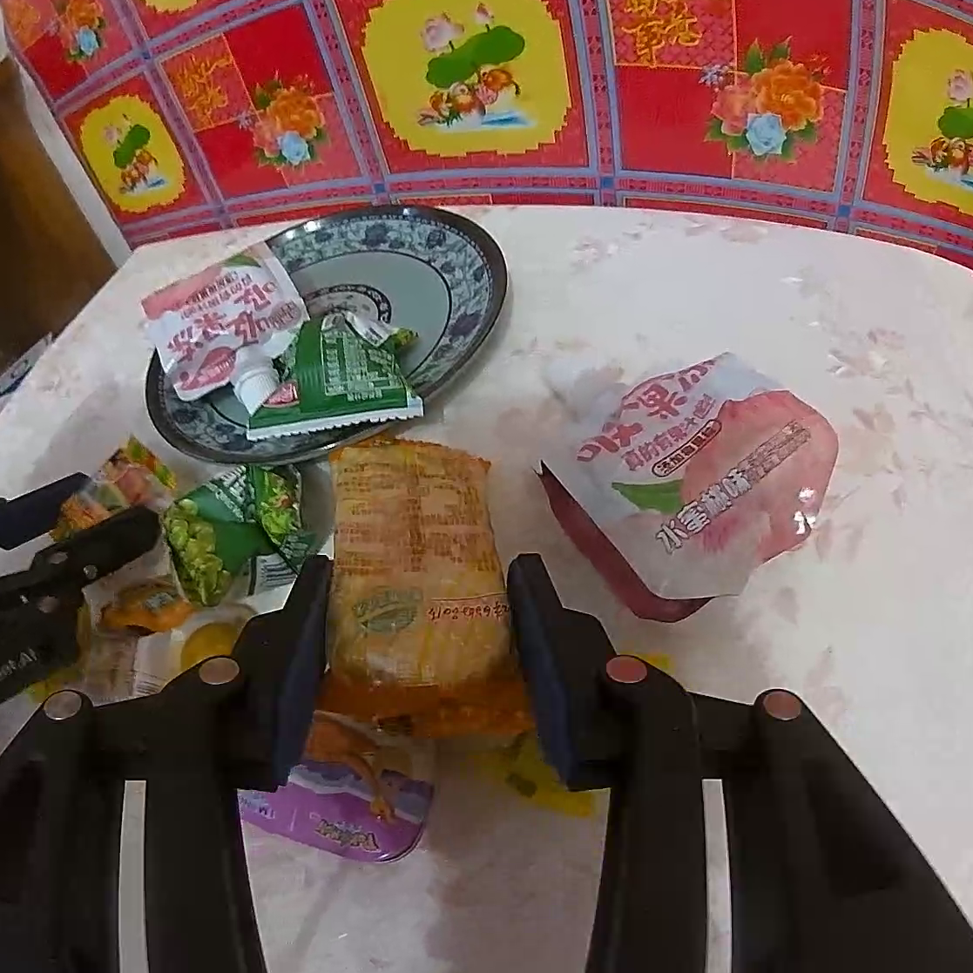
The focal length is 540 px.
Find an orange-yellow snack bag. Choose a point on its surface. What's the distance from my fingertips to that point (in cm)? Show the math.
Where the fingertips would meet: at (429, 576), depth ≈ 12.9 cm
Orange-yellow snack bag: at (422, 658), depth ≈ 9.7 cm
Ahead = object depth - fingertip depth = 9.7 - 12.9 = -3.2 cm
Right of the fingertips ≈ -0.1 cm
Down from the fingertips ≈ 0.8 cm
Distance = sqrt(ahead^2 + right^2 + down^2) = sqrt((-3.2)^2 + (-0.1)^2 + 0.8^2) = 3.3 cm
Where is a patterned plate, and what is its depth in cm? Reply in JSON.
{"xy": [427, 272], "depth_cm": 25.2}
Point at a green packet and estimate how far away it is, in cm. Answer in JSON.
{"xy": [345, 378], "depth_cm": 17.1}
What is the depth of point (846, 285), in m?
0.184
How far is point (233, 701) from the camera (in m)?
0.070
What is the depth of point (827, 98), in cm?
17.6
